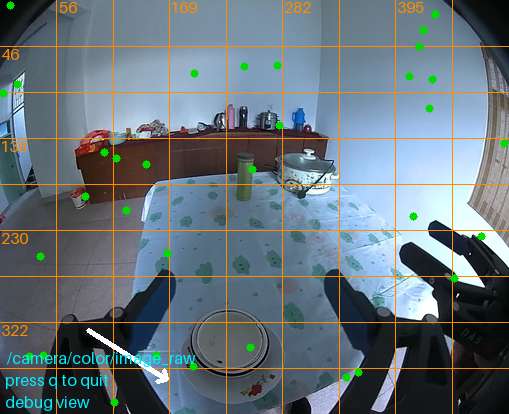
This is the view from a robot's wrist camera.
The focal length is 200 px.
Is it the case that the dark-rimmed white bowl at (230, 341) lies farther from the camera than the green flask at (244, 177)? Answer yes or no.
no
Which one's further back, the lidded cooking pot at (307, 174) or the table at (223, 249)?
the lidded cooking pot
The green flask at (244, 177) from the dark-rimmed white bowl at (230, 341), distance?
58.1 cm
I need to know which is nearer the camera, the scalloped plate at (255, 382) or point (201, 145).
the scalloped plate at (255, 382)
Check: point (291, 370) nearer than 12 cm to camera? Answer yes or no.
no
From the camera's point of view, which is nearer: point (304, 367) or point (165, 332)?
point (304, 367)
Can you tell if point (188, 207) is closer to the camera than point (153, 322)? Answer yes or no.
no
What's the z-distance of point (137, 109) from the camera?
206.6 cm
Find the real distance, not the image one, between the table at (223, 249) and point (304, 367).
38.1 cm
